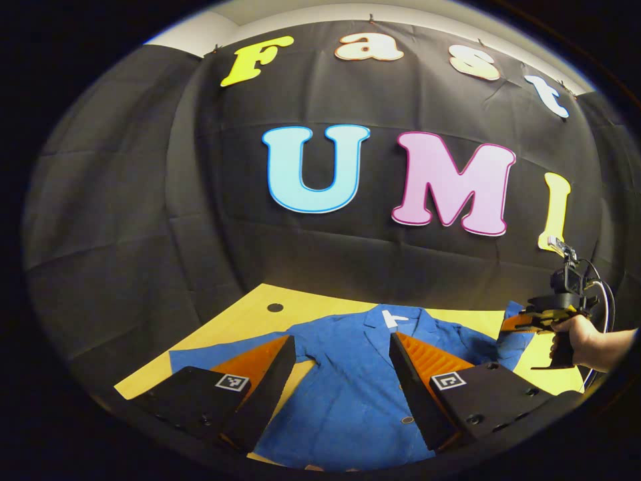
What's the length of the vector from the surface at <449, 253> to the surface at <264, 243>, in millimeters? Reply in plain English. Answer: The distance of the surface at <449, 253> from the surface at <264, 243> is about 621 millimeters.
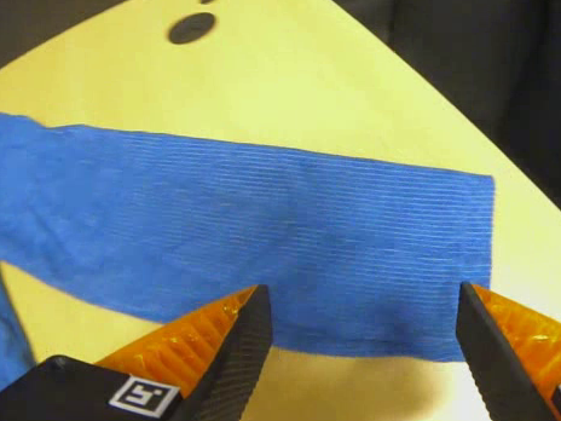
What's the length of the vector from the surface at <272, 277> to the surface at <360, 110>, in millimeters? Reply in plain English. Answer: The distance of the surface at <272, 277> from the surface at <360, 110> is about 145 millimeters.
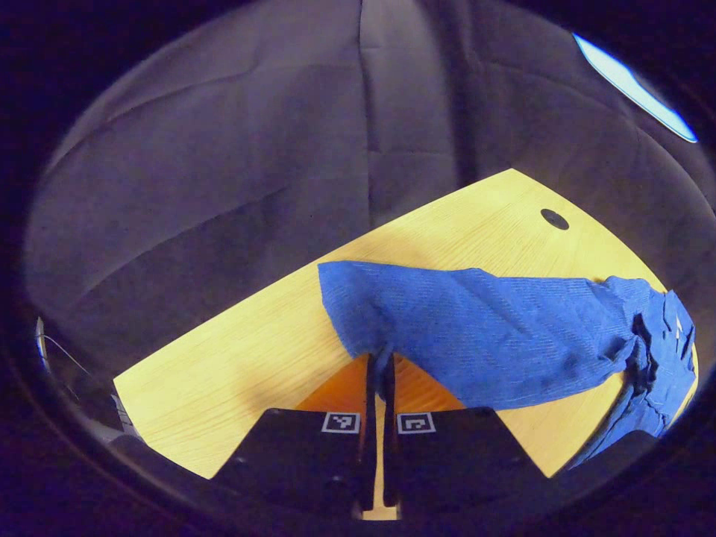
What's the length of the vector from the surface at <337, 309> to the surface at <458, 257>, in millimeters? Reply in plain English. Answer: The distance of the surface at <337, 309> from the surface at <458, 257> is about 141 millimeters.
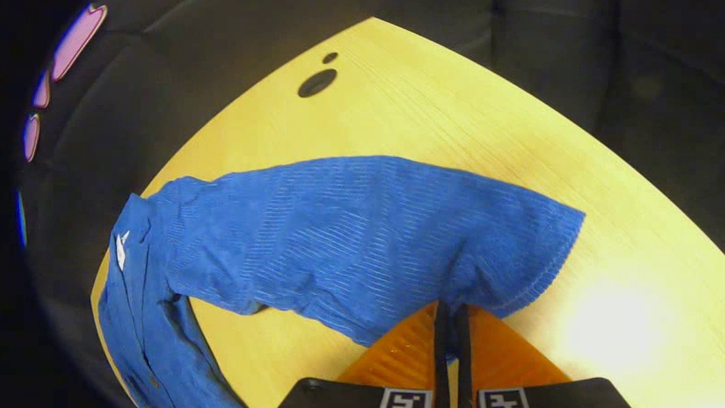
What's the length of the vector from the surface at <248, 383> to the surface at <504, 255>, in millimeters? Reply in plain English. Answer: The distance of the surface at <248, 383> from the surface at <504, 255> is about 222 millimeters.
